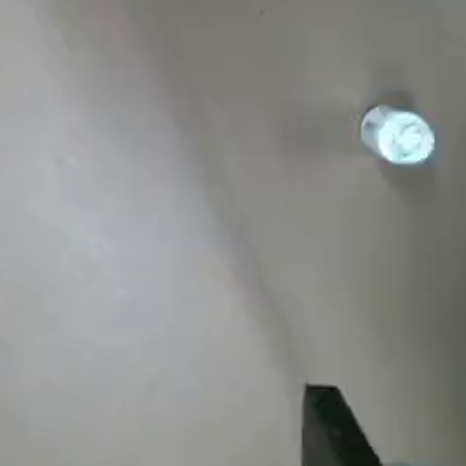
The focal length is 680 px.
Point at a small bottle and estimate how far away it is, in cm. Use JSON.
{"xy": [395, 133], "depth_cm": 43.4}
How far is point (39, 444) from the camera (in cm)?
54.0
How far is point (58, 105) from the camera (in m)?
0.47
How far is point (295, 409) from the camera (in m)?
0.54
